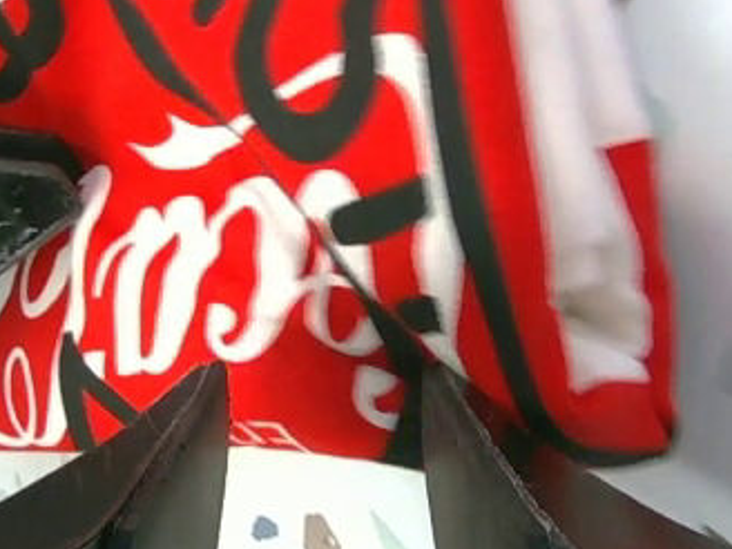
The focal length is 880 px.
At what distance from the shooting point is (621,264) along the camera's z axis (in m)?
0.130

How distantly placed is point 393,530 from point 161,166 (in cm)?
9.4

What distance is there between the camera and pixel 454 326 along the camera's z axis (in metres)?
0.141

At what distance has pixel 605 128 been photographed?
5.01 inches

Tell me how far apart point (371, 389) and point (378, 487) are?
0.047 meters

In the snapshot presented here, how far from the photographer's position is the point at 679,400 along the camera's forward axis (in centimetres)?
14.5

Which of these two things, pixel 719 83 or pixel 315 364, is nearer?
pixel 719 83

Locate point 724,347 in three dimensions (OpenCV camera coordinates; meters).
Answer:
(0.055, 0.011, 0.137)

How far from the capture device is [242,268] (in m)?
0.160

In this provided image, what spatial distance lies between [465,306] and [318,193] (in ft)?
0.103

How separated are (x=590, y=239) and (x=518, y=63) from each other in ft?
0.090

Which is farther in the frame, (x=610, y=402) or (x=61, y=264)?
(x=61, y=264)

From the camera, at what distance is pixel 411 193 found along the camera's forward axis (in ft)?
0.448

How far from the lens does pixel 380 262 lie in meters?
0.144

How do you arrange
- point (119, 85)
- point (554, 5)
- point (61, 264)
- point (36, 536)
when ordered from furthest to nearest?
point (61, 264) → point (119, 85) → point (554, 5) → point (36, 536)

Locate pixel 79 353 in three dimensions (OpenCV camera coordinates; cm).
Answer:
(-6.4, 1.8, 19.2)

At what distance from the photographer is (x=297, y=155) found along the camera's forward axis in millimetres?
147
